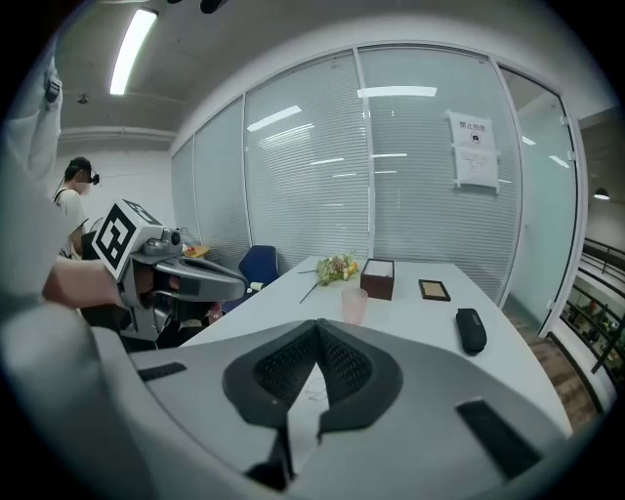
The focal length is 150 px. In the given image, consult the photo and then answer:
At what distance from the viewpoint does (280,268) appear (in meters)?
1.304

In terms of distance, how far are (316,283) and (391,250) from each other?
0.564 m

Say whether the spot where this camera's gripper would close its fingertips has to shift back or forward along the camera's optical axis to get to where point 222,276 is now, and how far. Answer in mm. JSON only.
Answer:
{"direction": "forward", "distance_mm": 47}

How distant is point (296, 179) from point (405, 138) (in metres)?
0.792

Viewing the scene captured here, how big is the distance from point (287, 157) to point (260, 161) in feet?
0.951

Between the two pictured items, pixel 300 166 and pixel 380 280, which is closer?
pixel 380 280

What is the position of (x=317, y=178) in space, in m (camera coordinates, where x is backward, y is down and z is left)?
(-0.982, -0.497, -0.008)

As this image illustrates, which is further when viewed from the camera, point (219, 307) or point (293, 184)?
point (293, 184)

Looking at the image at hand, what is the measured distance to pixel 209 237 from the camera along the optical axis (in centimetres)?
174.0

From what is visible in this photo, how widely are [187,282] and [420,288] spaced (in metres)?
0.742

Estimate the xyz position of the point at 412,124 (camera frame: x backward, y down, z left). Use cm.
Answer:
(-65.2, -76.4, -58.8)

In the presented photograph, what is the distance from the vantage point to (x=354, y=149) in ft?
2.750

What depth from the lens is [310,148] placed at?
0.945 m

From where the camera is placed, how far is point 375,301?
0.519 meters

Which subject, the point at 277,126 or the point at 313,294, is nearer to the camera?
the point at 313,294

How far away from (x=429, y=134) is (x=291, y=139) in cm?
95.0

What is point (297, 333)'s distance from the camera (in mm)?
92

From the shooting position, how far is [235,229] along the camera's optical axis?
146.2cm

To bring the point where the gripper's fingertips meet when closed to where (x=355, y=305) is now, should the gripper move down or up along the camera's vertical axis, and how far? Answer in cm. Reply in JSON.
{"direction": "down", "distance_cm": 10.3}

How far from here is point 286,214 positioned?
1152 millimetres

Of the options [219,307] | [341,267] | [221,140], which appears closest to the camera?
[219,307]

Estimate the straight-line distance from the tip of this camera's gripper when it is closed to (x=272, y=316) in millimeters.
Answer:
428

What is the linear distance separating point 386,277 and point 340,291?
0.663 feet

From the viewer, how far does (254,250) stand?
128.5 centimetres

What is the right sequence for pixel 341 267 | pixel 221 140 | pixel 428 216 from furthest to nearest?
1. pixel 221 140
2. pixel 428 216
3. pixel 341 267

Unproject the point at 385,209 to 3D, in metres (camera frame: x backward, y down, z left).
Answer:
(-0.870, -0.249, -0.432)

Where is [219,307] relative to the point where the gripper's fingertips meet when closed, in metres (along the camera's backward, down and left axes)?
(-0.073, 0.029, 0.131)
